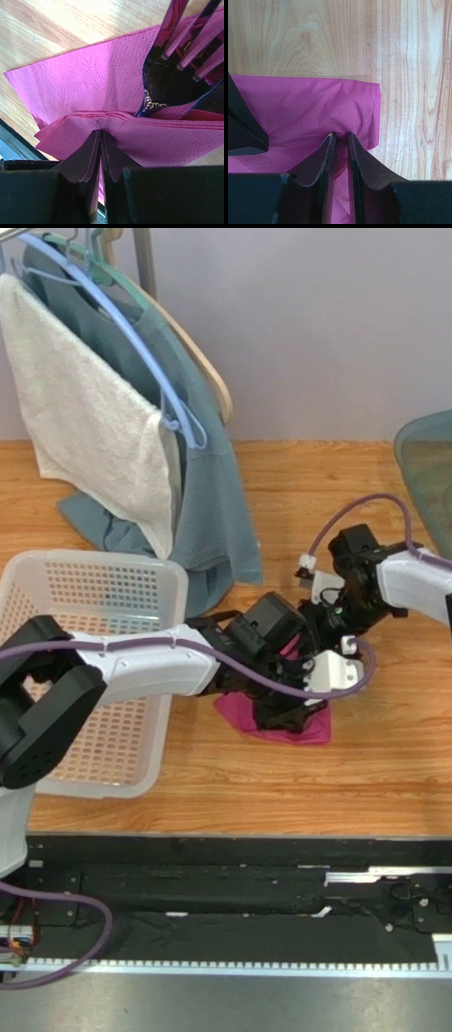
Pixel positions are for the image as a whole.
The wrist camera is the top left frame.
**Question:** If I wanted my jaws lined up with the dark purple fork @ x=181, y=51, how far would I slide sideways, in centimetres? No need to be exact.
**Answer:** Estimate: 3 centimetres right.

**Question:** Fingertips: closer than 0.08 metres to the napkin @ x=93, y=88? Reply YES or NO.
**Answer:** YES

